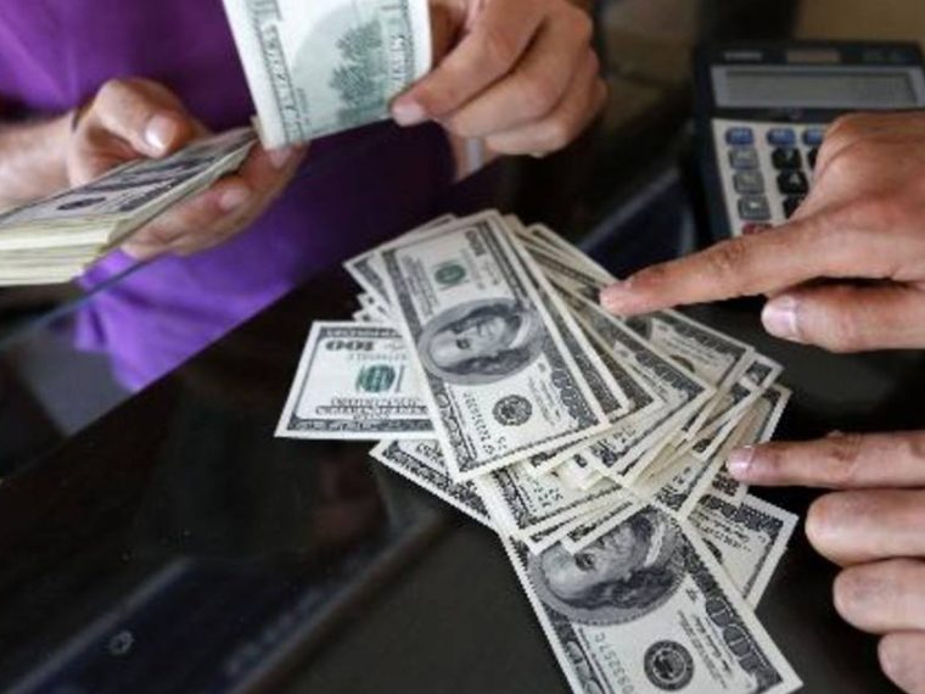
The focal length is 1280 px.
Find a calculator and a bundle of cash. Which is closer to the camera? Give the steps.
Calculator: at (786, 117), depth ≈ 72.3 cm
Bundle of cash: at (77, 219), depth ≈ 54.9 cm
Compare the depths: 54.9 < 72.3
Closer to the camera: bundle of cash
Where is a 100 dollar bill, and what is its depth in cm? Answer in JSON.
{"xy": [486, 348], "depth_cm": 61.7}
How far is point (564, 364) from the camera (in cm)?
60.0
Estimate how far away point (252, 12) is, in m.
0.583
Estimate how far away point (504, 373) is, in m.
0.604
